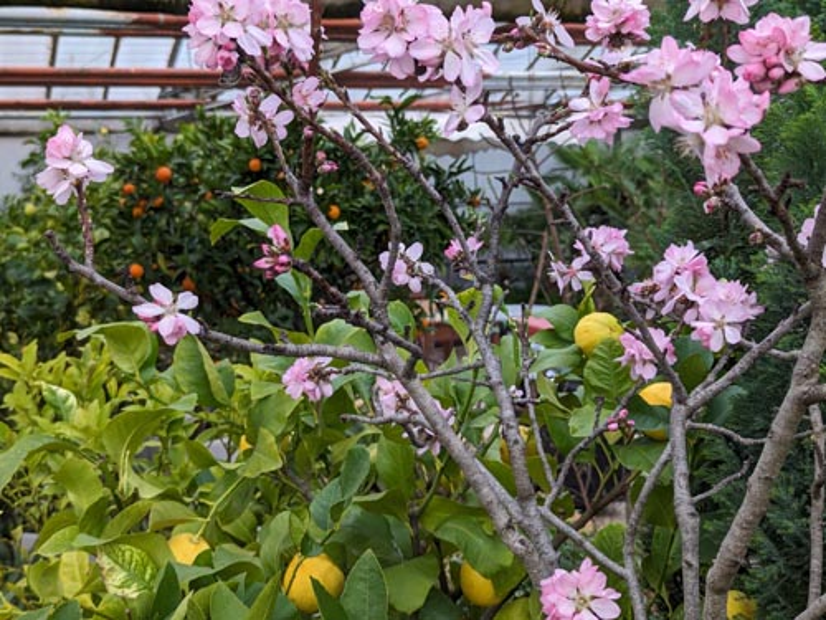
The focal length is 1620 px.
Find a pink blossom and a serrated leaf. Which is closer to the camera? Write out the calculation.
Pink blossom: at (671, 76), depth ≈ 120.0 cm
Serrated leaf: at (126, 569), depth ≈ 160.5 cm
Depths: 120.0 < 160.5
Answer: pink blossom
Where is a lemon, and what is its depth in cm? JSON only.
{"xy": [304, 581], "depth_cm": 166.5}
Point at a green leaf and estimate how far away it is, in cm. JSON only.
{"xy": [128, 344], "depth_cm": 182.3}
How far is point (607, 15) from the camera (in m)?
1.48
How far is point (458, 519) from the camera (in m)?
1.68
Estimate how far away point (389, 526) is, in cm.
171.7
